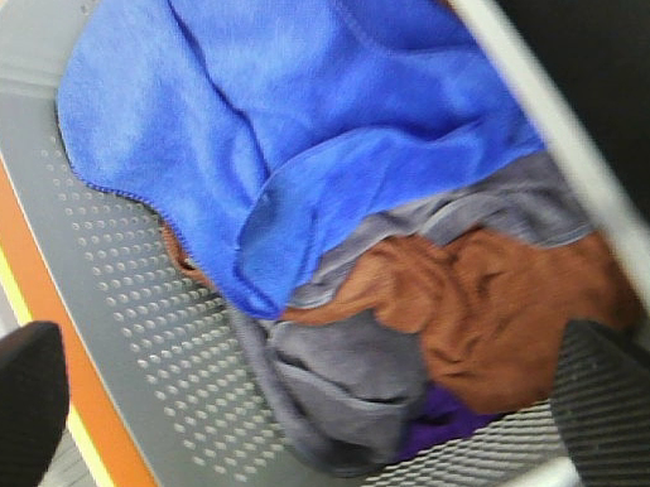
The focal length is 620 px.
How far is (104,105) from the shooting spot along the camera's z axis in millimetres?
395

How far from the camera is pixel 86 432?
0.996 feet

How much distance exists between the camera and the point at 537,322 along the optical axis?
349 mm

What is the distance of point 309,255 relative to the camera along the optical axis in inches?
15.15

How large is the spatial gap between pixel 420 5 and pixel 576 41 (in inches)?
3.96

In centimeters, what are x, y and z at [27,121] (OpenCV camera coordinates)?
(-19.0, -7.8, 39.2)

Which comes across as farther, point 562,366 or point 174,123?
point 174,123

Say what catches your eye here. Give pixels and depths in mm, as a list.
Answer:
- brown cloth (480, 307): 362 mm
- grey cloth (341, 374): 387 mm
- blue towel (292, 92): 356 mm

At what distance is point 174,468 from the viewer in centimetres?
32.6

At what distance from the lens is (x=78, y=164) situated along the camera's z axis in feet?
1.321

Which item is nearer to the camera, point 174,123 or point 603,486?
point 603,486

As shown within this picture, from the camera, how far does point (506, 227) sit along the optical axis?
13.90 inches

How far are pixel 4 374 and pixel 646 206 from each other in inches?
13.96

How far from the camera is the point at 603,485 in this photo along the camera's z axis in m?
0.109

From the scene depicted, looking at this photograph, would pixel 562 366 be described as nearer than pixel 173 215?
Yes

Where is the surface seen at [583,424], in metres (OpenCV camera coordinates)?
(0.046, 0.032, 0.115)

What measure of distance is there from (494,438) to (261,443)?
132 millimetres

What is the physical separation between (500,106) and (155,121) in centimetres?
21.0
